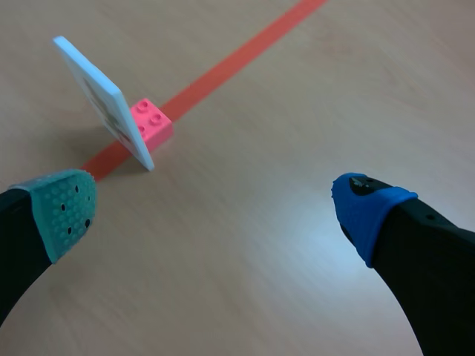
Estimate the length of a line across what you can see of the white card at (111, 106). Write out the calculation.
True span ≈ 10.1 cm
Edge pixels: (72, 44), (151, 169)
Span in the image = √((151 − 72)² + (169 − 44)²) = 148 px
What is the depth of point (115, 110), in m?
0.167
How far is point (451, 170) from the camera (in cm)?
25.4
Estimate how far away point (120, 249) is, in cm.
21.1
